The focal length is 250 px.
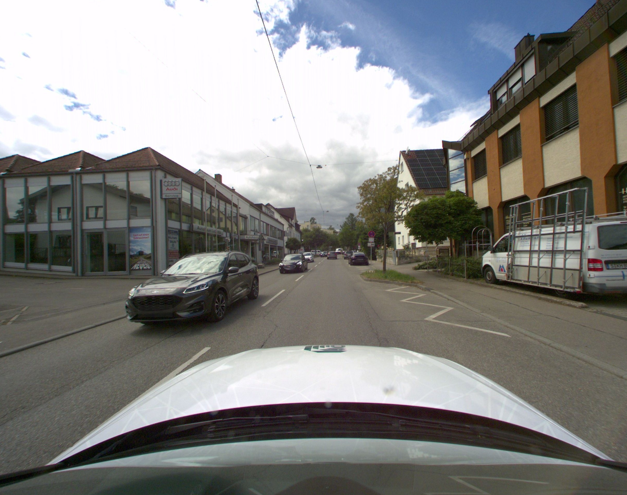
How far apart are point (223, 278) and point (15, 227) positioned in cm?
1929

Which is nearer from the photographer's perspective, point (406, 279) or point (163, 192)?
point (406, 279)

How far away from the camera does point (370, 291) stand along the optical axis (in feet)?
29.3

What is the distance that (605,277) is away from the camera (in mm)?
5399

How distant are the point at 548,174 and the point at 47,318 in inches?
639

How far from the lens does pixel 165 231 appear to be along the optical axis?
15865 mm

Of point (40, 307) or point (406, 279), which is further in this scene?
point (406, 279)

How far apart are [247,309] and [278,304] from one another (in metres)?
0.90

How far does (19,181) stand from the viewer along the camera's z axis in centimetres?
1636

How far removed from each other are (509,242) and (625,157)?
3.55m

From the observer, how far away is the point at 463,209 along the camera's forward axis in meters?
13.0

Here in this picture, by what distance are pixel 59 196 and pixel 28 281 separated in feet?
63.2

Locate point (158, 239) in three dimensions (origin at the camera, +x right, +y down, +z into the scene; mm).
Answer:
(-9276, -488, 15433)

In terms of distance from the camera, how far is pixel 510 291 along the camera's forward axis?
24.5ft

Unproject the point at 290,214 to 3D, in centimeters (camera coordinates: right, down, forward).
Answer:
(-572, -820, 6428)

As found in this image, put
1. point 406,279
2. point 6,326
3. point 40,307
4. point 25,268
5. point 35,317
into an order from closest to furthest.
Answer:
point 6,326 → point 35,317 → point 40,307 → point 406,279 → point 25,268

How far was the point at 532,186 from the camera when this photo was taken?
1001cm

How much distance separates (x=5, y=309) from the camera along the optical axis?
7296mm

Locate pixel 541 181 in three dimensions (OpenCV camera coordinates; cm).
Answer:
(894, -254, 955)

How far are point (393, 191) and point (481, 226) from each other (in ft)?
17.2

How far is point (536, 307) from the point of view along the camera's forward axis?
5.61 metres

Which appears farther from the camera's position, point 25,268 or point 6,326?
point 25,268

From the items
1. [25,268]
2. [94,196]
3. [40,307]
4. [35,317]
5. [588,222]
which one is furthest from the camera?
[94,196]
